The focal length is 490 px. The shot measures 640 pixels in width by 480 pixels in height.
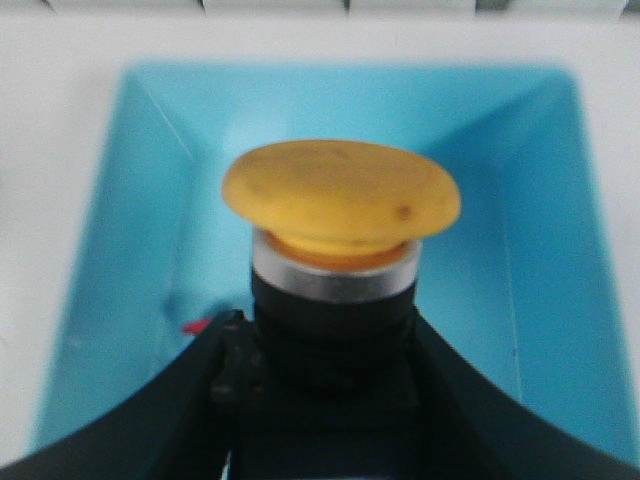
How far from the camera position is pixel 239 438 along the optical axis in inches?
3.29

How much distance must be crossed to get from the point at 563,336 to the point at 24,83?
0.418 meters

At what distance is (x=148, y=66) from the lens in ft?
0.881

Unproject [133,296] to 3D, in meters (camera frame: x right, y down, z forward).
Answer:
(-0.102, 0.038, 0.275)

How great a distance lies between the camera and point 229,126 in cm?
31.9

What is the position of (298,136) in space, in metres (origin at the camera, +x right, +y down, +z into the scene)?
(-0.012, -0.061, 0.325)

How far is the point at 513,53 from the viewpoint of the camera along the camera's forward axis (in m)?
0.383

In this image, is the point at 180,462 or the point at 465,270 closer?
the point at 180,462

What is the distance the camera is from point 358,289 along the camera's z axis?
8.3 centimetres

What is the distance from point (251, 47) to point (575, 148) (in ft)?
0.843

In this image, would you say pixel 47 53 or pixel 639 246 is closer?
pixel 639 246

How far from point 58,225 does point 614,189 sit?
38.8 centimetres

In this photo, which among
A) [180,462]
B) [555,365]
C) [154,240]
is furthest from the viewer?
[154,240]

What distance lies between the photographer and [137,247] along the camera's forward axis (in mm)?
278

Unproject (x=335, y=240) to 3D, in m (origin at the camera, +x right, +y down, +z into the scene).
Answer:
(0.003, 0.002, 0.080)

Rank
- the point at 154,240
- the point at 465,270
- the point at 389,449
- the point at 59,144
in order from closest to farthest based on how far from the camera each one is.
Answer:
the point at 389,449 → the point at 154,240 → the point at 465,270 → the point at 59,144

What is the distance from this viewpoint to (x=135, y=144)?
27.5 centimetres

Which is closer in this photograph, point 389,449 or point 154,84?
point 389,449

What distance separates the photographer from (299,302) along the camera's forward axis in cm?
8.4

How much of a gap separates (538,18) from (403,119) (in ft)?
0.590

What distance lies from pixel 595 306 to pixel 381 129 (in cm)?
15.8

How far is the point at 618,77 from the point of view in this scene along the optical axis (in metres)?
0.371

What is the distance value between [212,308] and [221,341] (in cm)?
23.2
